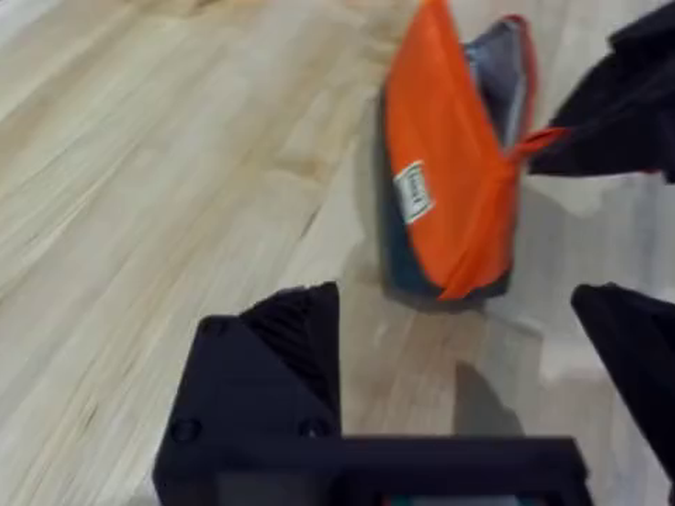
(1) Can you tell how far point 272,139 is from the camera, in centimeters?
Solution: It's roughly 39.2 cm from the lens.
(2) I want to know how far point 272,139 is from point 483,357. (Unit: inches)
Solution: My estimate is 8.6 in.
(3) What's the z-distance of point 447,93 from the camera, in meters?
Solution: Roughly 0.303 m.
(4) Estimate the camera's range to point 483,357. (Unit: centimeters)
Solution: Close to 32.5 cm.
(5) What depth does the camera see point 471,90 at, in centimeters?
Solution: About 29.7 cm.
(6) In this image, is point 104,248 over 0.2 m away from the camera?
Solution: Yes
